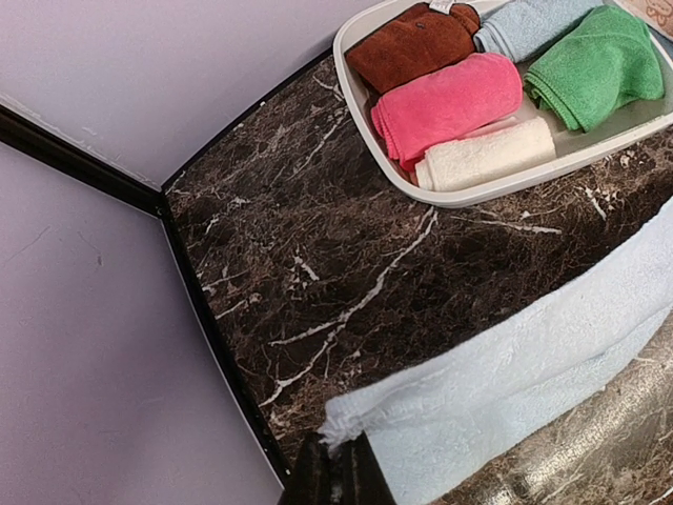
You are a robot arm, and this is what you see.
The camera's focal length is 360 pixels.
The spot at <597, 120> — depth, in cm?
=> 29.0 centimetres
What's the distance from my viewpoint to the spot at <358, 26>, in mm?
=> 366 millimetres
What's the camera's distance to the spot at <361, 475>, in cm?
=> 6.8 centimetres
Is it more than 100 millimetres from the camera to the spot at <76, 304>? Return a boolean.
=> True
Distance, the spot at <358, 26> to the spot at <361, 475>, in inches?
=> 17.1 inches
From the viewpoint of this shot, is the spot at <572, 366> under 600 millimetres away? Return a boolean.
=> True
